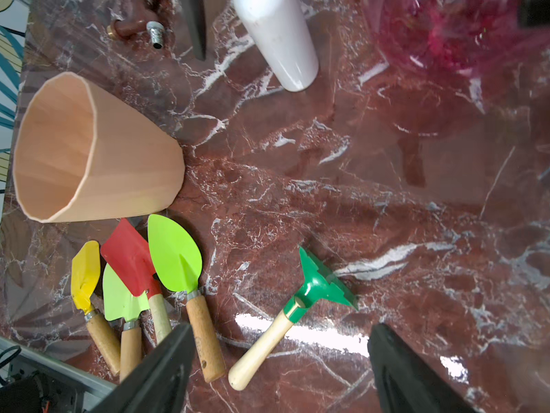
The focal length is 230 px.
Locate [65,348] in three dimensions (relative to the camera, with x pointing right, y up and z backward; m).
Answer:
(-0.343, -0.217, -0.390)

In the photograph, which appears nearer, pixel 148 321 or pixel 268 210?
pixel 268 210

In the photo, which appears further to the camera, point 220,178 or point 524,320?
point 220,178

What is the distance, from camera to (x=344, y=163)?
0.774 ft

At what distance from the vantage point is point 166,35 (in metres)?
0.358

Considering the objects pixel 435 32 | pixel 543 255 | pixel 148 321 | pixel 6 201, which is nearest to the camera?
pixel 543 255

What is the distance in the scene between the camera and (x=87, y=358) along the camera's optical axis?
1.200ft

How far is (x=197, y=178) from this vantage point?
311mm

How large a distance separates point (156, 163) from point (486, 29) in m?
0.338

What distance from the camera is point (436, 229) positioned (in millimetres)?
200

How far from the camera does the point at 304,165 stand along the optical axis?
0.253 m

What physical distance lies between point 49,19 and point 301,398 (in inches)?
31.95

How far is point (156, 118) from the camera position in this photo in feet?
1.153

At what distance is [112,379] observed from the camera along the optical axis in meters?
0.342

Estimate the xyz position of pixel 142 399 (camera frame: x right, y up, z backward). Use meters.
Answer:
(-0.036, -0.049, -0.065)

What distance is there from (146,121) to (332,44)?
225 millimetres

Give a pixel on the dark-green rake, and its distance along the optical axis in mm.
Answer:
(316,286), 220 mm

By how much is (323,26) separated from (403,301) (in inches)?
11.00
